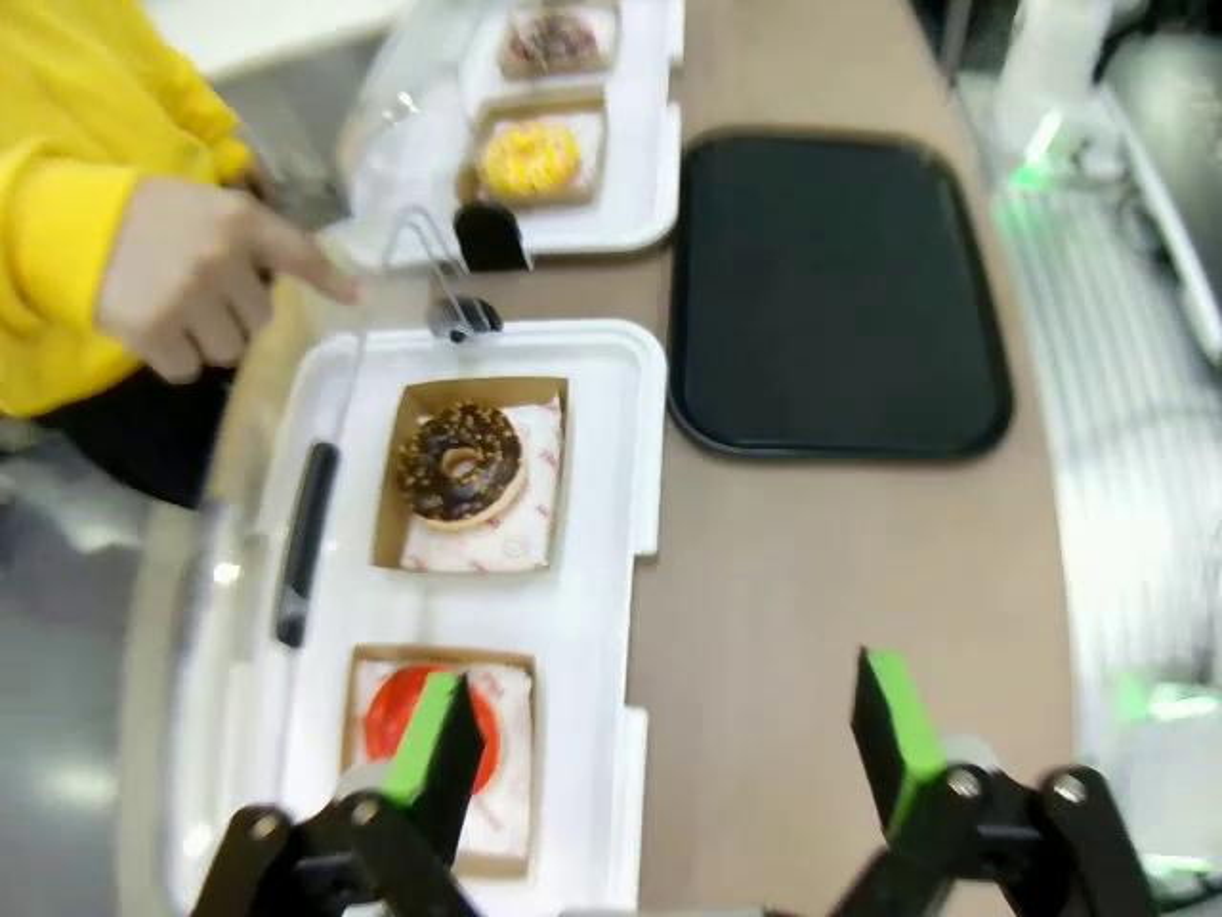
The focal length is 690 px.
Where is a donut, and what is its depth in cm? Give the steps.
Position in the image: (461, 467)
Edge pixels: (408, 498), (516, 436)
Size in pixels = √((516 - 408)² + (498 - 436)²) = 125 px
True size ≈ 8.8 cm
Distance from the camera = focal length · true size / size in pixels = 690 · 8.8 / 125 = 48.6 cm
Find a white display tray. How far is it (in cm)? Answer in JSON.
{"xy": [256, 705], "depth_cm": 27.4}
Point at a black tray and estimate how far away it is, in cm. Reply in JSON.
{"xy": [833, 323], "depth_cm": 51.6}
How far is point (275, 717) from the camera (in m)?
0.270
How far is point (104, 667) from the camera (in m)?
1.470
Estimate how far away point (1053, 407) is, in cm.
59.9
